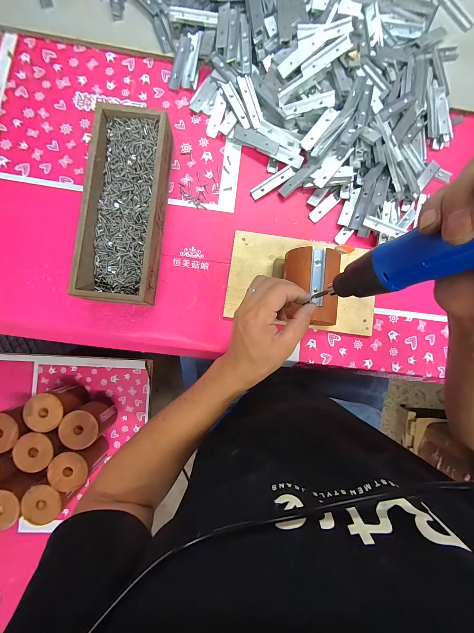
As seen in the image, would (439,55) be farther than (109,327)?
Yes

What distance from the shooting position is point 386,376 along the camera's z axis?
43.5cm

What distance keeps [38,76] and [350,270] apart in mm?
600

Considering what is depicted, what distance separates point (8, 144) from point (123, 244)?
0.27 metres

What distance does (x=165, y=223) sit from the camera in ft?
1.32

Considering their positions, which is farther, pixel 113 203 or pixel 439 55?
pixel 439 55

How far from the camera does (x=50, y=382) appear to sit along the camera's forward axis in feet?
2.04

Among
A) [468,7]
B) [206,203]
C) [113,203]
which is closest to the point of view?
[113,203]

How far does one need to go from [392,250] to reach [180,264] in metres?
0.31

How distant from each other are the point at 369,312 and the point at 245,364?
260 mm

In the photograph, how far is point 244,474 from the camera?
22.7 centimetres

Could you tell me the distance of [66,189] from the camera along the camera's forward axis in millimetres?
402

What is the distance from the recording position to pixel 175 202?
16.23 inches

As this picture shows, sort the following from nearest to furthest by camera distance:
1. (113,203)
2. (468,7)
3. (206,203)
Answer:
(113,203), (206,203), (468,7)

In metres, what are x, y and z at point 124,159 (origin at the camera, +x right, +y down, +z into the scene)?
(-0.169, -0.237, 0.370)

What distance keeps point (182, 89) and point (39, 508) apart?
0.86m

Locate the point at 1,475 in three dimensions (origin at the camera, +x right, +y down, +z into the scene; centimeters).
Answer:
(-50.6, 34.2, 52.8)

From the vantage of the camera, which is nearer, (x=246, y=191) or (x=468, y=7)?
(x=246, y=191)

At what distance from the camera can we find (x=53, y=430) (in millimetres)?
524

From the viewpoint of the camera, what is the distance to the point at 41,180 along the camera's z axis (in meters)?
0.40

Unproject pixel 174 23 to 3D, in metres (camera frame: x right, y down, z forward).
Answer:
(-0.106, -0.494, 0.415)

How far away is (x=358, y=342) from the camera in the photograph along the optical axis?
408 millimetres

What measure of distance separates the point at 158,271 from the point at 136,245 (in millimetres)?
51
